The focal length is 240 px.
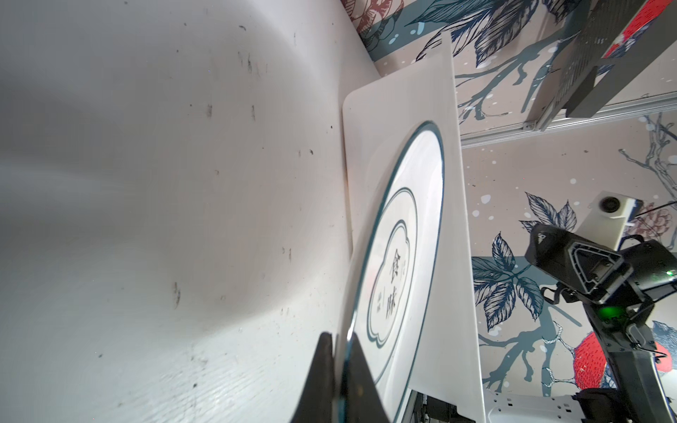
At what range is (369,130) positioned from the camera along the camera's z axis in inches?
12.23

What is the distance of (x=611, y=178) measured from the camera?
74.2cm

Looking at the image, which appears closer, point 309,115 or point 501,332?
point 309,115

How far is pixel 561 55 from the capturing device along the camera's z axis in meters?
0.554

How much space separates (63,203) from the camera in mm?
96

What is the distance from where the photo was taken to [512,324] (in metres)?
0.831

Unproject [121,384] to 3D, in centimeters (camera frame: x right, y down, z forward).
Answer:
(-9.8, 7.6, 10.8)

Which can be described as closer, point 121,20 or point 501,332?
point 121,20

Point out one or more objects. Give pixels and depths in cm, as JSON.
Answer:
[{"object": "white plate", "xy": [399, 238], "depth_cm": 14.7}]

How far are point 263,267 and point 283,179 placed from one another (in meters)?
0.075

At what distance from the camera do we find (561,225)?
788 millimetres

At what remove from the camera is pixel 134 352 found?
0.113 metres

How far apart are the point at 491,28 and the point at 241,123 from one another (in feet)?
1.830

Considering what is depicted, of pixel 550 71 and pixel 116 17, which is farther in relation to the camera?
pixel 550 71

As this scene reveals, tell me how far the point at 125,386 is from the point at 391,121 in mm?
301

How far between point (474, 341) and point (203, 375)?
23.8 centimetres

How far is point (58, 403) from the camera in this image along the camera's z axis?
0.092 m

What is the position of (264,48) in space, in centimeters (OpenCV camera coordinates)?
(-6.4, -13.0, 20.9)
